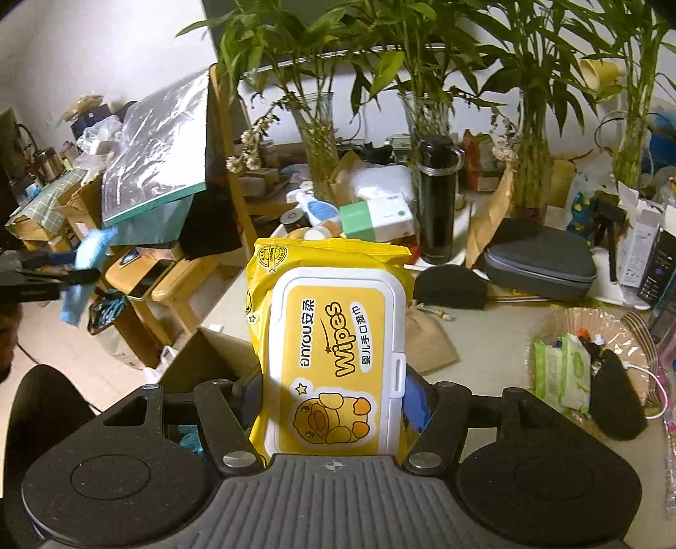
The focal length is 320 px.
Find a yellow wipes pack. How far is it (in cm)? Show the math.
Pixel: (325, 303)
Endpoints: (254, 347), (404, 347)
Span in the image = 404 - 254 = 150 px
Physical span ~ 6.0 cm
Depth = focal length * physical span / span in the image = 320 * 6.0 / 150 = 12.8 cm
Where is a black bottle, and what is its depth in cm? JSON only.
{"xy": [442, 158], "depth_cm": 44.2}
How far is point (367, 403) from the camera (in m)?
0.12
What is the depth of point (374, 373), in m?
0.12
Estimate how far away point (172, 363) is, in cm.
32.0
